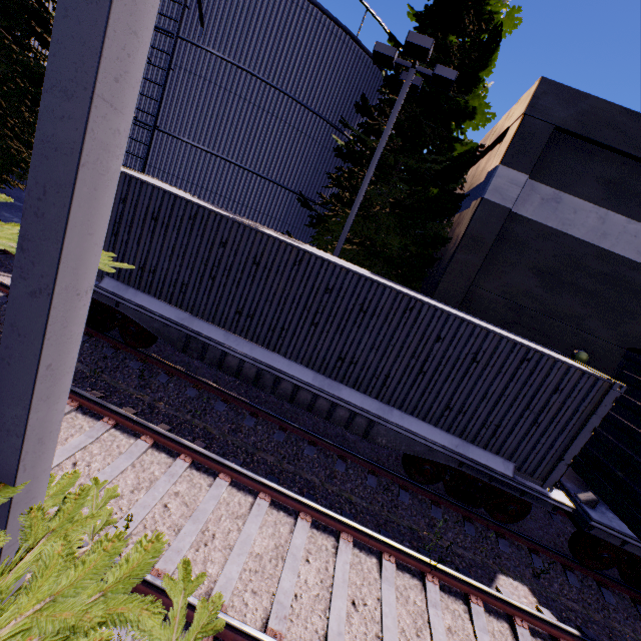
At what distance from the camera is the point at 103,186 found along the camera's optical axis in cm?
116

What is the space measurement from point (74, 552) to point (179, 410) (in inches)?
253

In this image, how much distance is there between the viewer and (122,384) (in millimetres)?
7141

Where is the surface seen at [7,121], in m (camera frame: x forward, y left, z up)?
(15.84, 15.46, 9.82)

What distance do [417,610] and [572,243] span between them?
10.7 m

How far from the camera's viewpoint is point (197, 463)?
18.8 feet

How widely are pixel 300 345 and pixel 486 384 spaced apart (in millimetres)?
3986

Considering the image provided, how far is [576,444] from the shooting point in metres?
6.51

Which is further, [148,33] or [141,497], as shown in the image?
[141,497]

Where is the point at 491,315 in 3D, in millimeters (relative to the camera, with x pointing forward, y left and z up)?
(10820, -5765, 152)

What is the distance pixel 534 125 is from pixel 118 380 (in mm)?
13089

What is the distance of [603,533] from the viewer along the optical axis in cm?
661

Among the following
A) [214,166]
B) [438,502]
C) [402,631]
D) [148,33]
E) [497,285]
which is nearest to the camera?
[148,33]

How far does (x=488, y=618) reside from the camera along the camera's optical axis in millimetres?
5176

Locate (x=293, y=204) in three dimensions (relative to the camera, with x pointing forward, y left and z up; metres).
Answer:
(14.16, 1.17, 5.11)

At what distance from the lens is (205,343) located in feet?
24.1

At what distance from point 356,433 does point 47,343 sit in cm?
674

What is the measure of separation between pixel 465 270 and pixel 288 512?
8.75 m

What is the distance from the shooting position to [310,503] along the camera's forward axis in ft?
18.2

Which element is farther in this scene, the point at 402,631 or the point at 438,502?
the point at 438,502

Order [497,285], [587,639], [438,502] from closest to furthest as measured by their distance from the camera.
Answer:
1. [587,639]
2. [438,502]
3. [497,285]

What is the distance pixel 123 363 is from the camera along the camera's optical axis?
7.66 m

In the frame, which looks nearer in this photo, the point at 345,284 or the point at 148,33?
the point at 148,33
